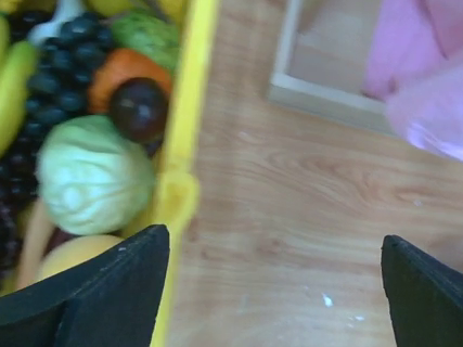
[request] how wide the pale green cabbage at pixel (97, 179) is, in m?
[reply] 0.086
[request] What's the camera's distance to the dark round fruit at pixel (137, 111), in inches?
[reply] 12.7
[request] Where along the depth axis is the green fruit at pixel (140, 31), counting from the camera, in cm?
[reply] 38.6
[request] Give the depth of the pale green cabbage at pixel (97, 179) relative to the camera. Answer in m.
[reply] 0.317
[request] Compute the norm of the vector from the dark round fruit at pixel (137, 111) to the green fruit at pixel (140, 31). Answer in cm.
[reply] 10.7
